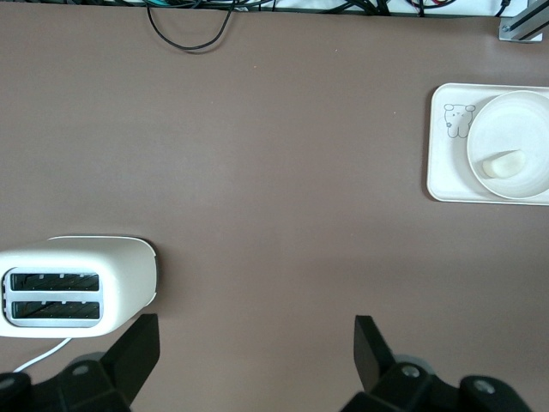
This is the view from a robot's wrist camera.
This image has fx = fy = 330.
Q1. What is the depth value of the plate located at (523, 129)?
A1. 62.1 centimetres

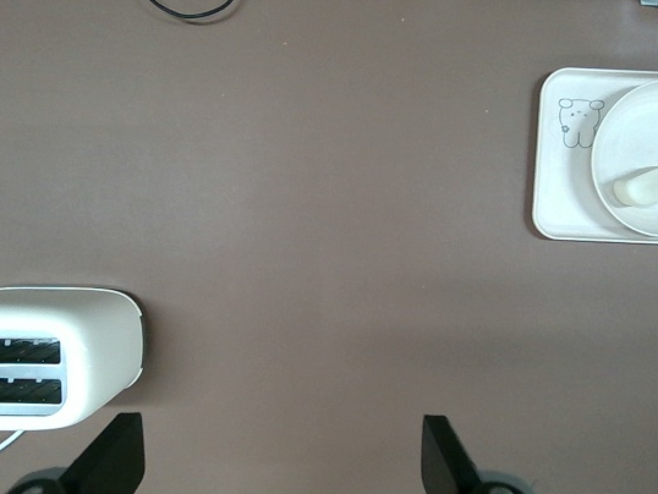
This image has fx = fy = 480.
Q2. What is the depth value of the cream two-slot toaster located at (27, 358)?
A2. 50.9 centimetres

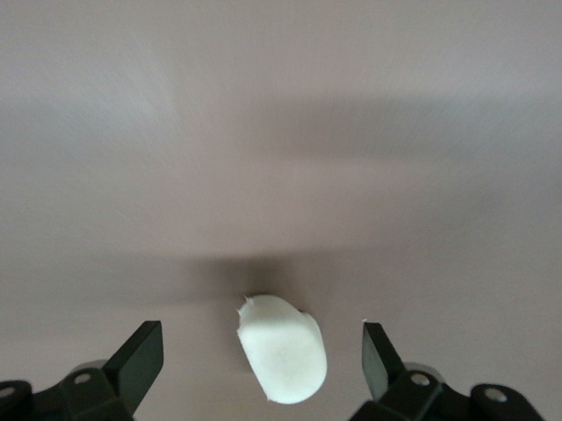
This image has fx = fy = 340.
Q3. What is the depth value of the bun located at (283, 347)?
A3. 18.4 centimetres

